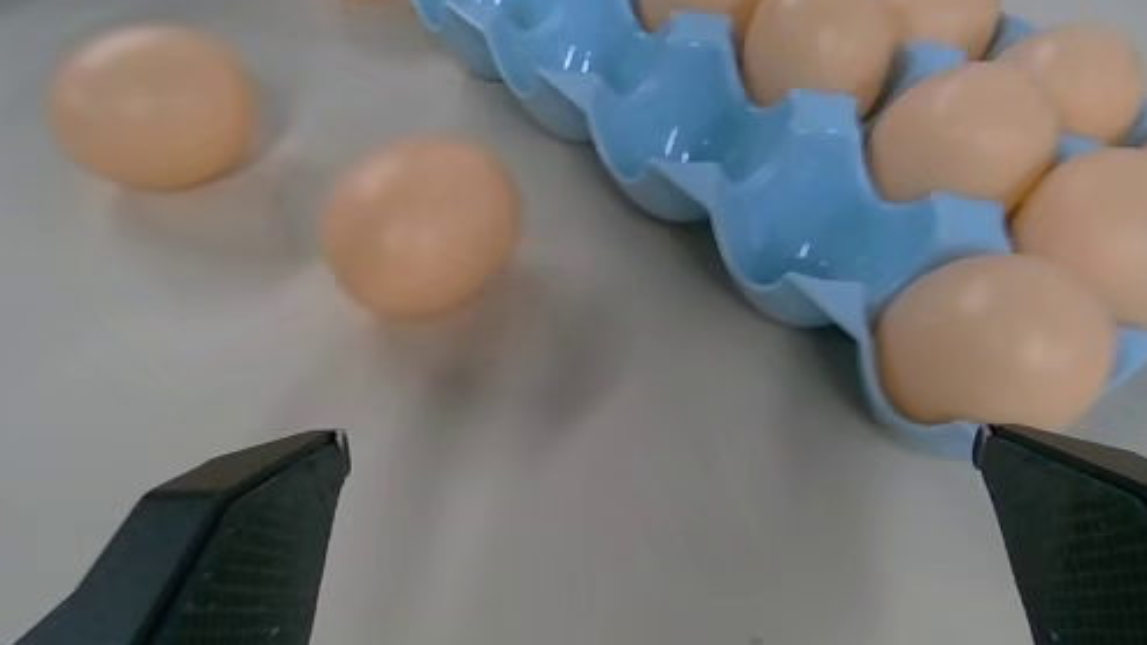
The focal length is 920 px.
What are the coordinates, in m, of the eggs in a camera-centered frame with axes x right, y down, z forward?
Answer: (-0.045, -0.036, 0.204)
